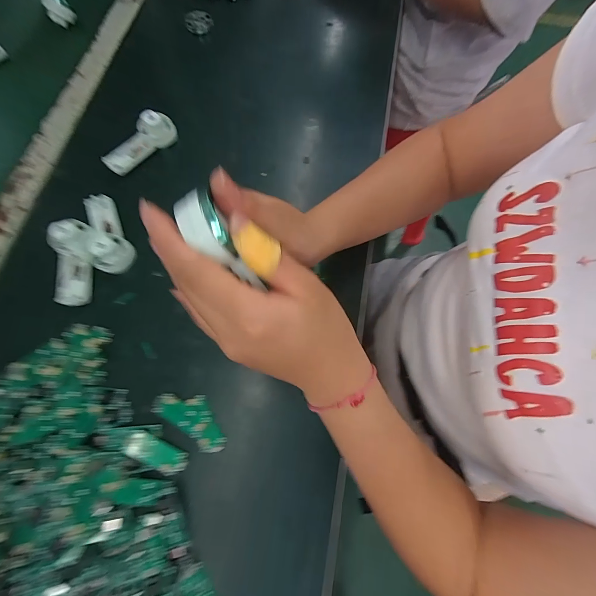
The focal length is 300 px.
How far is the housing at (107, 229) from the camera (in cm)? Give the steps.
Edges: (88, 197), (121, 273)
Actual span ≈ 8.9 cm
Apparent span = √((121 - 88)² + (273 - 197)²) = 83 px
Depth = focal length · actual span / apparent span = 300 · 8.9 / 83 = 32.2 cm
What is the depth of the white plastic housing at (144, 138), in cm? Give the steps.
Edges: (167, 116), (117, 174)
Actual span ≈ 9.3 cm
Apparent span = √((167 - 117)² + (174 - 116)²) = 77 px
Depth = focal length · actual span / apparent span = 300 · 9.3 / 77 = 36.2 cm
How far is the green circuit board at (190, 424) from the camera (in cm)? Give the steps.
Edges: (158, 395), (224, 448)
Actual span ≈ 7.7 cm
Apparent span = √((224 - 158)² + (448 - 395)²) = 85 px
Depth = focal length · actual span / apparent span = 300 · 7.7 / 85 = 27.2 cm
